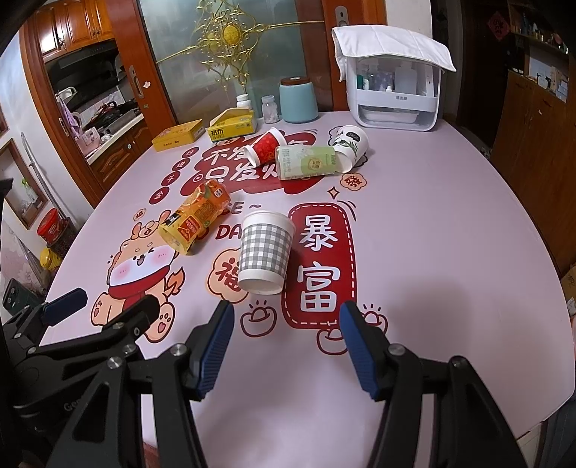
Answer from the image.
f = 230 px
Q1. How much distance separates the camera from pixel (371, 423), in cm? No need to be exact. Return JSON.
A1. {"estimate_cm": 16}

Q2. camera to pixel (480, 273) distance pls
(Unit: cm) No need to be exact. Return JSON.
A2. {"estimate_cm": 24}

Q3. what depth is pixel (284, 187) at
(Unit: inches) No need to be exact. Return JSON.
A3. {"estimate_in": 17}

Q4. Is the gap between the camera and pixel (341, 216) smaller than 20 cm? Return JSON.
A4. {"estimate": false}

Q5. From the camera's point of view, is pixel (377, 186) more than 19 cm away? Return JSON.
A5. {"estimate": true}

